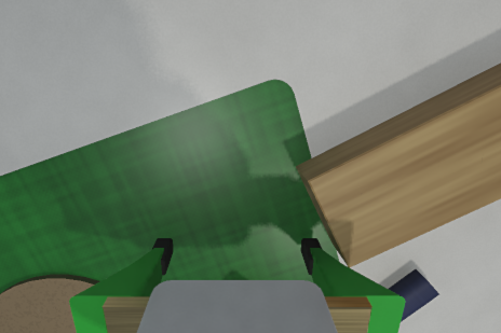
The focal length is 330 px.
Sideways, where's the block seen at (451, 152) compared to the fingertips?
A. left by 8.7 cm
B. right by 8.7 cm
B.
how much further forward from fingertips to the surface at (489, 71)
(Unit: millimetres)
7 mm
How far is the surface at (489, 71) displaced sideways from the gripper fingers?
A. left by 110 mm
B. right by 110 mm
B.
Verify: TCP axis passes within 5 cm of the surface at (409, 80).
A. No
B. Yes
A.
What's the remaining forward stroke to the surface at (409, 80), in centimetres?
1.1 cm
